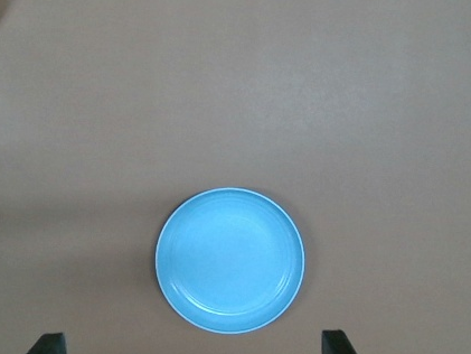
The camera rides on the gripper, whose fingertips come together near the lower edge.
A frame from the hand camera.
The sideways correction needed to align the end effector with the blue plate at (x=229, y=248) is 2.3 cm right.
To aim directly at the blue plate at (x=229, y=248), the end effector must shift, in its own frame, down.
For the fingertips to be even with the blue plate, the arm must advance 41.7 cm.
